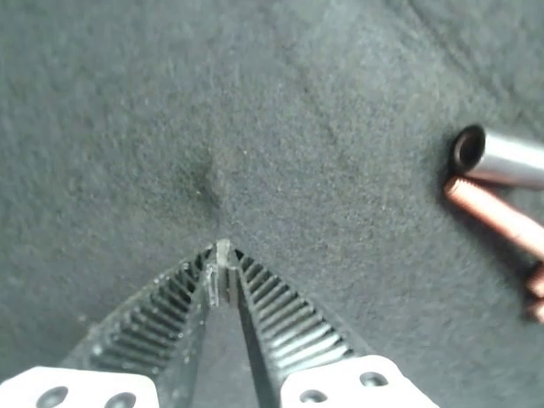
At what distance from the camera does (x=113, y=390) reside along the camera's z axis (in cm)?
7.0

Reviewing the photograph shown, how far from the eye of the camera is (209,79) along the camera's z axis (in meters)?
0.13

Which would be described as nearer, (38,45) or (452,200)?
(38,45)

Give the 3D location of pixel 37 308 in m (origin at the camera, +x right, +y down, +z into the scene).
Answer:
(-0.074, 0.033, 0.126)

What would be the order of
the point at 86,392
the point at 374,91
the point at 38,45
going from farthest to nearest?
the point at 374,91 → the point at 38,45 → the point at 86,392

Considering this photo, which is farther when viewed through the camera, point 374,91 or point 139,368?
point 374,91

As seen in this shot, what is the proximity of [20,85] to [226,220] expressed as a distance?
2.88 inches

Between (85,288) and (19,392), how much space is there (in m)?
0.06

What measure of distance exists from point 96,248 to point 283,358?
76 millimetres

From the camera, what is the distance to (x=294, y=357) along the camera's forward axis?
0.08 m

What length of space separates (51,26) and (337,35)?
0.290 feet

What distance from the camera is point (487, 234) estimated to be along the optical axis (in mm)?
154

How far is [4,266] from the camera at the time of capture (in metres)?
0.12

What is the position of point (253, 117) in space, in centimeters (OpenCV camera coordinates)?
(-0.6, -2.9, 13.2)

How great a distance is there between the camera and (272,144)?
13.4 centimetres

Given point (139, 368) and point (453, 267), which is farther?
point (453, 267)

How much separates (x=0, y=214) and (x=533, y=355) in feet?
0.66

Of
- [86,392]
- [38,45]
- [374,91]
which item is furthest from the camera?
[374,91]

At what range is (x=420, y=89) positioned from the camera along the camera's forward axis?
14.2cm

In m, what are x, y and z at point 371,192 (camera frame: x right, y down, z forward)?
(0.035, -0.004, 0.143)

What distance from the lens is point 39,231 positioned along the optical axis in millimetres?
124

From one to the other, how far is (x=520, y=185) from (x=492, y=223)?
18 millimetres

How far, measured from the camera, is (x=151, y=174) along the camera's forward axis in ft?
0.42
